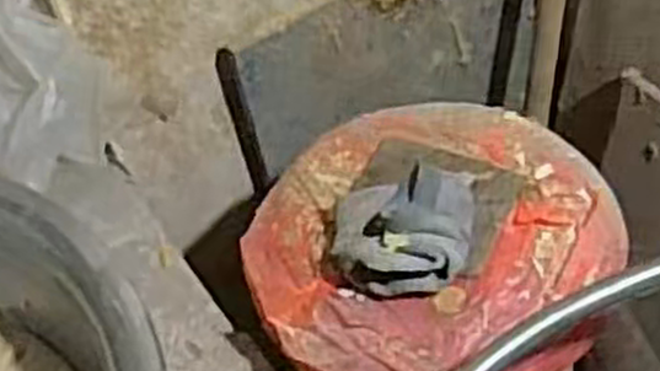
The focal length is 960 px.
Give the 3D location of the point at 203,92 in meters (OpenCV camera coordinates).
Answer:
(-0.131, -0.097, 1.016)

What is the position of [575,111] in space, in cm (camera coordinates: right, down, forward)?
(32.4, -9.8, 124.6)

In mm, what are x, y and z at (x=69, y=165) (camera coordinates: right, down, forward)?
(-231, -18, 880)

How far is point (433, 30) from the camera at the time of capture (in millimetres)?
1134

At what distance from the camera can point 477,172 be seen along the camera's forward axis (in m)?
0.842

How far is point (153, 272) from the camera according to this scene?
2.952 ft

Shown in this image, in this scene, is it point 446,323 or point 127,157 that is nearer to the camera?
point 446,323

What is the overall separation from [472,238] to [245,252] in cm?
20.3

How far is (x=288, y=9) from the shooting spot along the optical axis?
1007mm

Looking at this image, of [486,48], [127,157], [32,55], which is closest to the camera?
[32,55]

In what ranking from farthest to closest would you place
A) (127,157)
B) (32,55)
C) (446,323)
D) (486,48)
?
1. (486,48)
2. (127,157)
3. (32,55)
4. (446,323)

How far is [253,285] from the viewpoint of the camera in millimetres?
829

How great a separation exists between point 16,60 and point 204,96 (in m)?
0.216

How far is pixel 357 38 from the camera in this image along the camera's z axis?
1051 millimetres

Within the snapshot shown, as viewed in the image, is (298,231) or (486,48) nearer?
(298,231)

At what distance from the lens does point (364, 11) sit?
1.035 meters

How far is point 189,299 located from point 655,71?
2.002 ft

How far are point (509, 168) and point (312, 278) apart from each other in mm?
200

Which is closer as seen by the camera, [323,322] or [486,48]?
[323,322]

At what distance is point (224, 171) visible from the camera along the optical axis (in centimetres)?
108.9

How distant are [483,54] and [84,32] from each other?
52.7 centimetres

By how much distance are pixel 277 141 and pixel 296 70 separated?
8.9 centimetres

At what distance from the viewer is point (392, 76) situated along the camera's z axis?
113.2 cm
